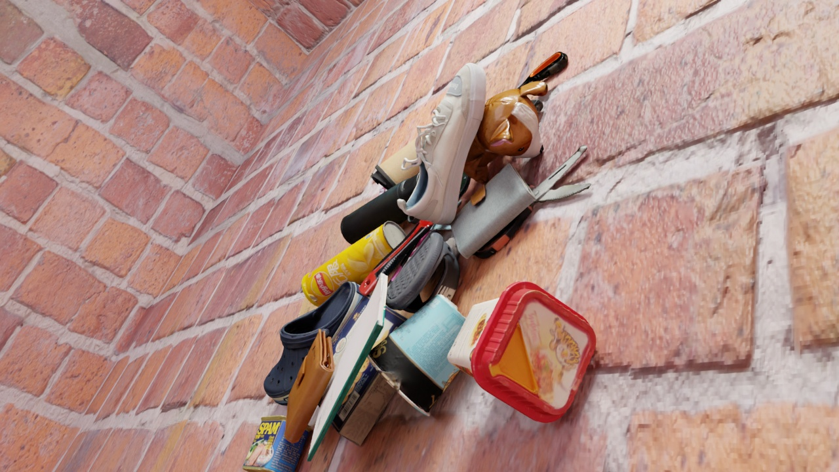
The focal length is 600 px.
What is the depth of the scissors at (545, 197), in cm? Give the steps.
Edge pixels: (475, 255), (586, 146)
True size across the line of sight ≈ 22.0 cm
Size in the image = √((586 - 475)² + (255 - 146)²) = 156 px
Depth = focal length × true size / size in the image = 600 × 22.0 / 156 = 84.6 cm
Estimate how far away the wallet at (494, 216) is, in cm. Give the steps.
Edge pixels: (456, 249), (527, 184)
True size across the line of sight ≈ 13.8 cm
Size in the image = √((527 - 456)² + (249 - 184)²) = 96 px
Depth = focal length × true size / size in the image = 600 × 13.8 / 96 = 86.2 cm
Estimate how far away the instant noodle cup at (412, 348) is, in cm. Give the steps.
Edge pixels: (465, 318), (399, 384)
True size across the line of sight ≈ 11.7 cm
Size in the image = √((465 - 399)² + (384 - 318)²) = 93 px
Depth = focal length × true size / size in the image = 600 × 11.7 / 93 = 75.5 cm
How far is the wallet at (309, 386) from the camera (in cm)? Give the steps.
Edge pixels: (330, 337), (286, 439)
True size across the line of sight ≈ 16.2 cm
Size in the image = √((330 - 286)² + (439 - 337)²) = 111 px
Depth = focal length × true size / size in the image = 600 × 16.2 / 111 = 87.6 cm
